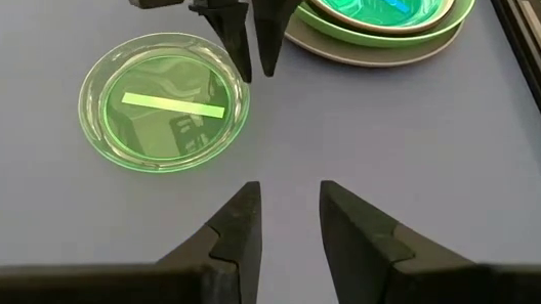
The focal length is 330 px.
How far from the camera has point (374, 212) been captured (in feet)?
0.27

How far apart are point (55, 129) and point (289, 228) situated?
0.23 meters

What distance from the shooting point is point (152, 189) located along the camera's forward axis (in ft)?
0.91

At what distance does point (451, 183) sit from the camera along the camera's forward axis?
0.31 m

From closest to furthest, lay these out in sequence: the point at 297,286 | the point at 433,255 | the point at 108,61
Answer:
the point at 433,255
the point at 297,286
the point at 108,61

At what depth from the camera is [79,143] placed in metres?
0.29

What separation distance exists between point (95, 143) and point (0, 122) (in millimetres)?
92

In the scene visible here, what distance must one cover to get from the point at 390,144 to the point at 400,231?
26.8 centimetres

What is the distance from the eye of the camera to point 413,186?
30.7 cm

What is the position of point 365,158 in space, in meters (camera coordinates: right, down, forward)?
(0.088, 0.006, 0.315)

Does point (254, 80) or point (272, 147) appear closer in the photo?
point (272, 147)

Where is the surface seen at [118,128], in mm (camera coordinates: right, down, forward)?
(-140, -22, 300)

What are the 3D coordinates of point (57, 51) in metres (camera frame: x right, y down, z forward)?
(-0.219, -0.103, 0.331)

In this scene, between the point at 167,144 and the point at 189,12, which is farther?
the point at 189,12

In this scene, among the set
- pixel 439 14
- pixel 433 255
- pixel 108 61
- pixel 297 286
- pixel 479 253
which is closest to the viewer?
pixel 433 255

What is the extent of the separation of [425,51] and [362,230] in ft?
1.12

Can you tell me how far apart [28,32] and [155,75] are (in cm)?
15.0

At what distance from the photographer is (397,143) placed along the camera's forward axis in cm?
32.6

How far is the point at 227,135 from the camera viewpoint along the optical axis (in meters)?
0.31

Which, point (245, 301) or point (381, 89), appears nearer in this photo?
point (245, 301)

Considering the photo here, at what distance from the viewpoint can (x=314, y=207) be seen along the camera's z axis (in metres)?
0.29

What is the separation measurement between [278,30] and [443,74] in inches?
8.26

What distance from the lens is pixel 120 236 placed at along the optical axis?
25.9 cm
